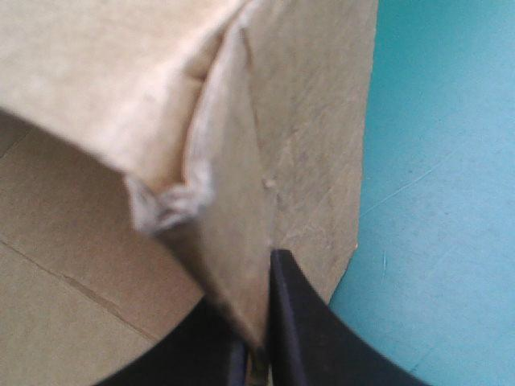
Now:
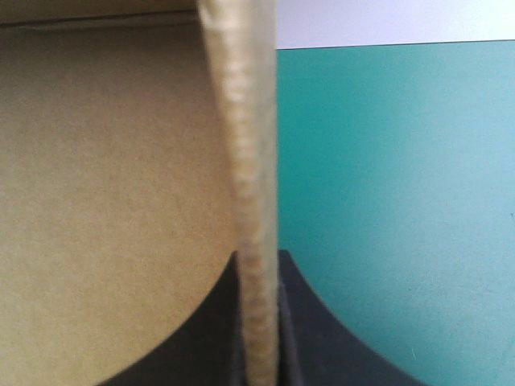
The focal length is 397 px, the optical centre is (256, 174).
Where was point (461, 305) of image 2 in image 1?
[475, 191]
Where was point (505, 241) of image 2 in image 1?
out of view
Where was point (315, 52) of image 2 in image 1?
out of view
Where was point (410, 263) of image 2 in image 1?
[413, 116]
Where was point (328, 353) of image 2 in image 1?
on the gripper
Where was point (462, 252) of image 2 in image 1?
[505, 114]
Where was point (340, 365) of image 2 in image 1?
on the gripper
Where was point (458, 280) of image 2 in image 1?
[483, 153]
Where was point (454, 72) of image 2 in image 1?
out of view
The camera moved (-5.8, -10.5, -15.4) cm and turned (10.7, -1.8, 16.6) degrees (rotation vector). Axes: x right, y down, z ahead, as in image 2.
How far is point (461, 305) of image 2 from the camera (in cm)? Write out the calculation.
Same point in image 1: (475, 191)
Lens distortion: small
With the camera's turn undone = (475, 191) rotated by (-10.7, 1.8, -16.6) degrees = (500, 199)
Parallax in y = 199 − 305 = -106 px
Pixels from centre = 199 − 174 = 25 px
Depth = (focal length × move down − pixels from centre × move ahead) ÷ parallax = (397 × (-10.5) − 25 × (-15.4)) ÷ (-106) = (-4168.5 − (-385)) ÷ (-106) = -3783.5 ÷ (-106) = 35.7 cm
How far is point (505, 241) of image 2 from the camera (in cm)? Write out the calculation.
Same point in image 1: out of view, so can't triangulate
Depth by eye ≈ 36.7 cm
